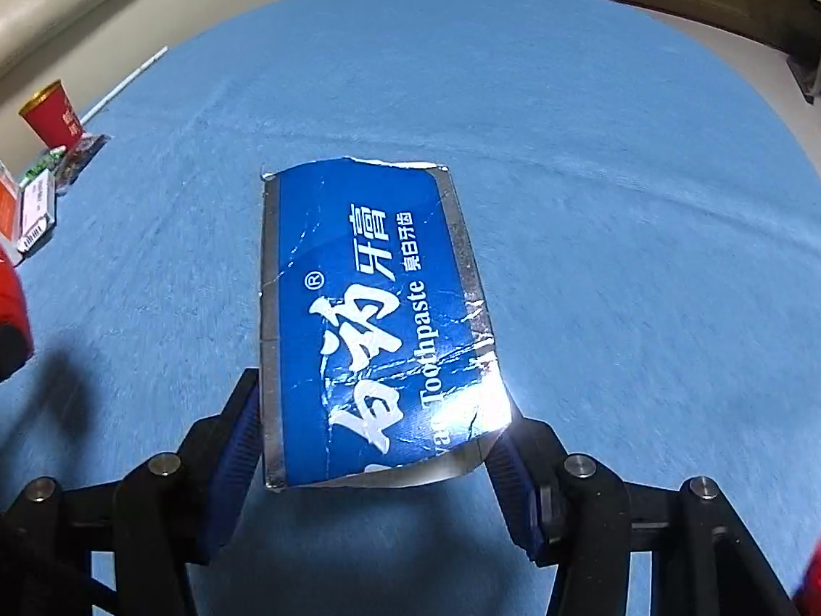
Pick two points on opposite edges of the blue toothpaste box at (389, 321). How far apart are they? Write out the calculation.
Physical size ~ 5.4 cm
Edge pixels: (261, 325), (490, 319)
Size in the image = sqrt((490 - 261)**2 + (325 - 319)**2) = 229 px
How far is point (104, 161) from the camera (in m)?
0.41
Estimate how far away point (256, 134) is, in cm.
35.7
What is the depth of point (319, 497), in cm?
16.5
